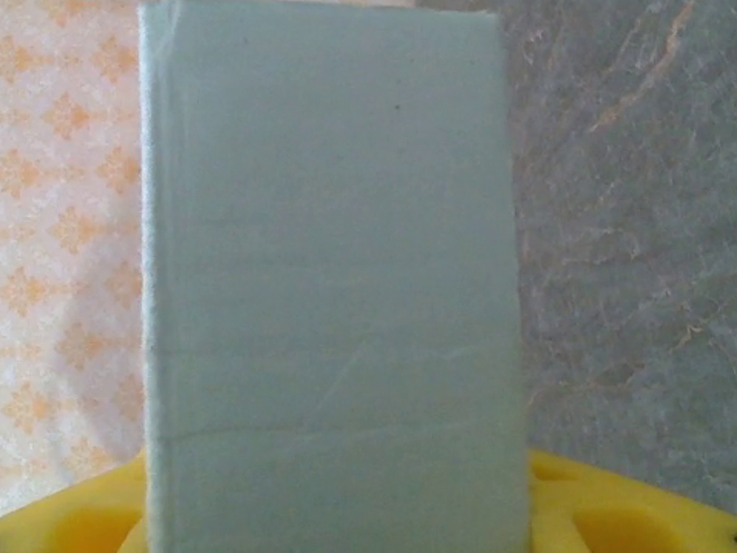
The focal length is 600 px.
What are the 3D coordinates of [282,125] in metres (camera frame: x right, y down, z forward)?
(-0.009, -0.016, 0.062)

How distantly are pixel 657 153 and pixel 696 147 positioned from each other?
33mm

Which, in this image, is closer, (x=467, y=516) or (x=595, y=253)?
(x=467, y=516)

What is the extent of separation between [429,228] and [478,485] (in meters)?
0.028

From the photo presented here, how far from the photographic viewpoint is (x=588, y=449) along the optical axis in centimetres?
50.5

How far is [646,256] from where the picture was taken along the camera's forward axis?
414 mm

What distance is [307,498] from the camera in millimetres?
63

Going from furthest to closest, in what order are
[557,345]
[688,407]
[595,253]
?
1. [557,345]
2. [595,253]
3. [688,407]

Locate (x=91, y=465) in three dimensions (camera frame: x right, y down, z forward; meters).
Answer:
(-0.340, 0.233, 0.743)

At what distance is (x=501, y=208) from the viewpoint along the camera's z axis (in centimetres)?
6.7

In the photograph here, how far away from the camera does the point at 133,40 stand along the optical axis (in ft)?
2.442

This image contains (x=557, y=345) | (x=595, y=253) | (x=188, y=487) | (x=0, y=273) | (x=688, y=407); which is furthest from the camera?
(x=0, y=273)

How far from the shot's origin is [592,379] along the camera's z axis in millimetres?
491

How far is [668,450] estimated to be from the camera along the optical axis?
413mm

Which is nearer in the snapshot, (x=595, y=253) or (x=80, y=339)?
(x=595, y=253)

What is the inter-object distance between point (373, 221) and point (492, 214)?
0.53 inches

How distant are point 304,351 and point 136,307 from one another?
747 millimetres

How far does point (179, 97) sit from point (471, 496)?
0.171 ft

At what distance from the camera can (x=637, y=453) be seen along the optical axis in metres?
0.444

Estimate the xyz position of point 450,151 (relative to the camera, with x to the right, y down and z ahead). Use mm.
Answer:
(9, -14, 66)

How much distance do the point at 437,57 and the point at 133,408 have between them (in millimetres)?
774

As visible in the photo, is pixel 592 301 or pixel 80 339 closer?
pixel 592 301

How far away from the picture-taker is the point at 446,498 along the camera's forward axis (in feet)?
0.215
